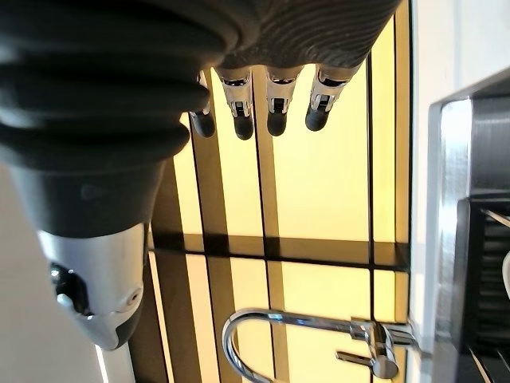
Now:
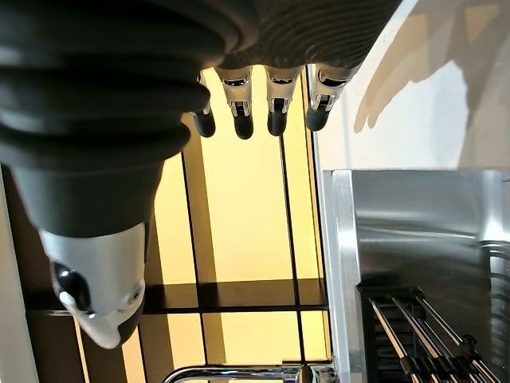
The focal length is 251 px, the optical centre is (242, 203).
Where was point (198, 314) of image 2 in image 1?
[263, 261]
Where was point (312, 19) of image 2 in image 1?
on the gripper
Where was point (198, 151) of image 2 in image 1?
hidden
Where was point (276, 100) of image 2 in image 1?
on the gripper
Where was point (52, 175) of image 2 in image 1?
on the gripper
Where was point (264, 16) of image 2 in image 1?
on the gripper
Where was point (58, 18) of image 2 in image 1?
on the gripper
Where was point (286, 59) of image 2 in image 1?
on the gripper
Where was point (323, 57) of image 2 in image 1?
on the gripper
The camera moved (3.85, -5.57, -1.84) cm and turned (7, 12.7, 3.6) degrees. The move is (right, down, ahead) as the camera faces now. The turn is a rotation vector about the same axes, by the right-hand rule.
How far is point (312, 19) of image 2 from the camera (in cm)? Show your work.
In image 1: it moves with the camera, so can't triangulate
Depth by eye ≈ 7.1 cm
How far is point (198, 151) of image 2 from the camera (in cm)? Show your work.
In image 1: hidden, so can't triangulate
Depth by eye ≈ 73.1 cm
